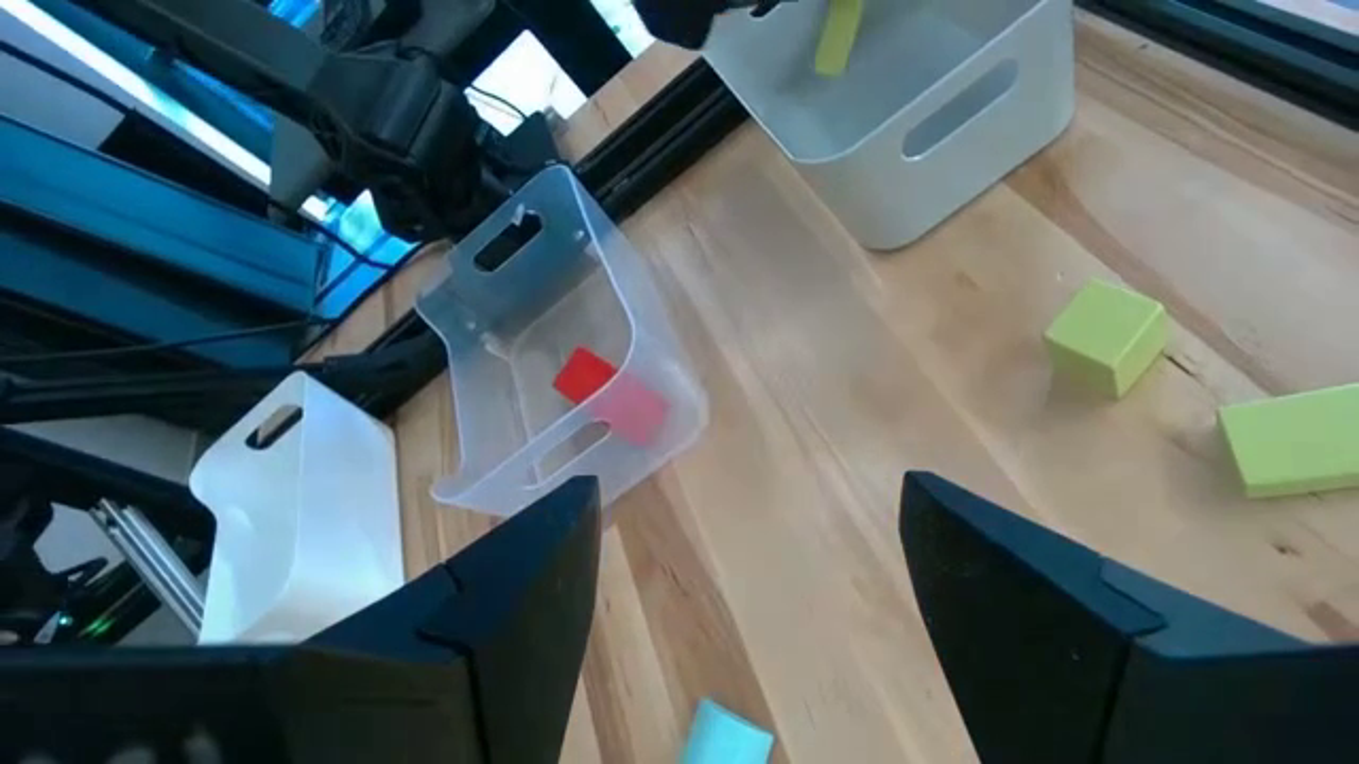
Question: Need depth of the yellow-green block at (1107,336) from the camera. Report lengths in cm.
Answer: Depth: 25.3 cm.

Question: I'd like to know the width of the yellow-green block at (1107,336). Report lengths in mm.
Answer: 37 mm wide.

